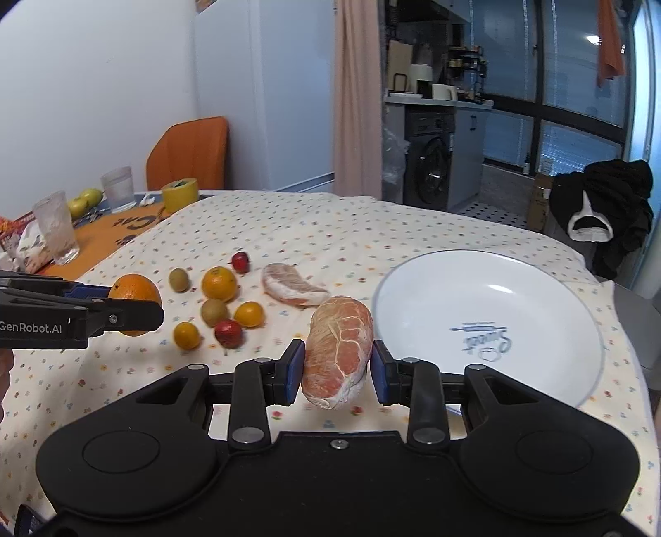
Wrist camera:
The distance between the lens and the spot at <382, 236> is 42 centimeters.
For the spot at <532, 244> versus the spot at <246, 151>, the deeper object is the spot at <246, 151>.
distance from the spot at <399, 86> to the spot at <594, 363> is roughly 172 centimeters
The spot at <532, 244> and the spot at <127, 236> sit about 69 centimeters from each other.
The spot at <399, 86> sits 147 centimeters from the camera.
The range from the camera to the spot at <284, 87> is 93 centimeters.
